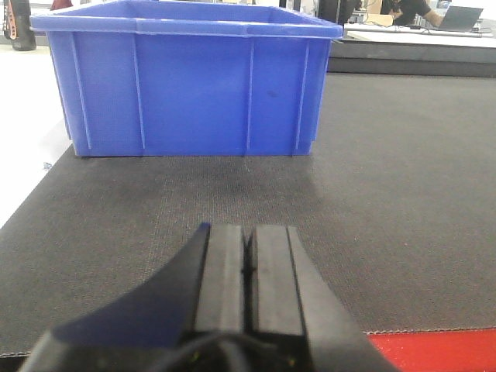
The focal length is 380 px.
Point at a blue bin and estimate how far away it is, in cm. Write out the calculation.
Position in the image: (187, 85)
Edges: (56, 79), (324, 76)
Size in pixels = sqrt((324 - 56)^2 + (79 - 76)^2) = 268 px
True size ≈ 31.5 cm
Distance from the camera = focal length * true size / size in pixels = 380 * 31.5 / 268 = 44.7 cm
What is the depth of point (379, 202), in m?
0.420
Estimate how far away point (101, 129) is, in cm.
47.0
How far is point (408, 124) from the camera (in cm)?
68.5
